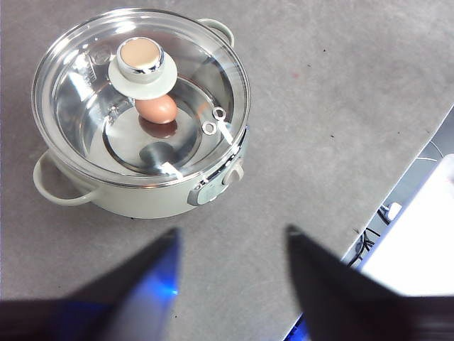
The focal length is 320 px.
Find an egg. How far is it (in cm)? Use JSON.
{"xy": [157, 109], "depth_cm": 39.2}
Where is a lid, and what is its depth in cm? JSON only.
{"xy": [86, 106], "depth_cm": 42.0}
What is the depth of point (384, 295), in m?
0.078
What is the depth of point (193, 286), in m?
0.425
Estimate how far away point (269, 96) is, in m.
0.558
